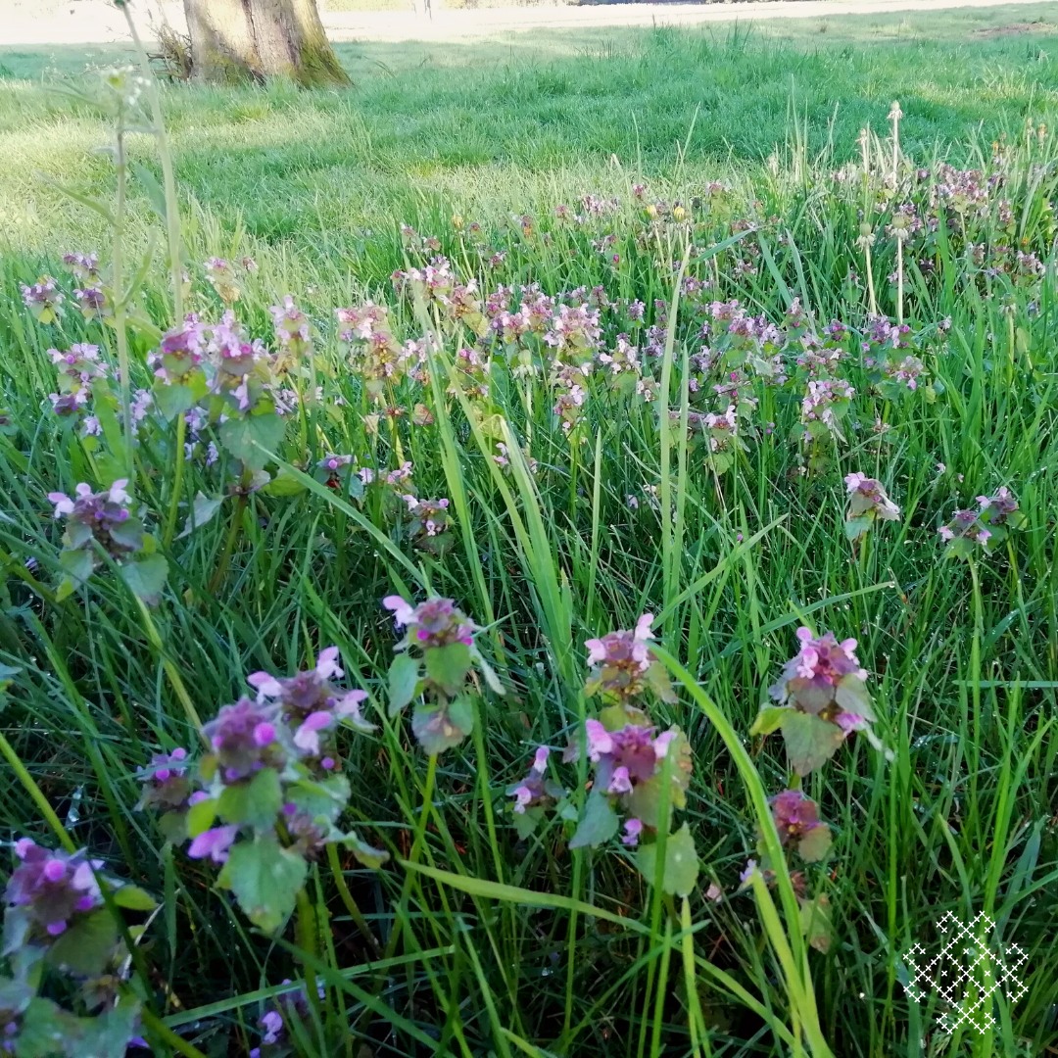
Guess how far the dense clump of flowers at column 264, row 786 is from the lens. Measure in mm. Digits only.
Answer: 336
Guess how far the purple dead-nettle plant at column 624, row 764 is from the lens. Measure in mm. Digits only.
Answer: 383
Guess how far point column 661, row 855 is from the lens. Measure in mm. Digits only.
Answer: 383
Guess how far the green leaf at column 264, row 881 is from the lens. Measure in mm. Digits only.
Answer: 339
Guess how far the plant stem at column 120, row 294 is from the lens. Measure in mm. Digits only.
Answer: 557
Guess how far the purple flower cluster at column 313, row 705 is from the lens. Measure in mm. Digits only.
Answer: 373
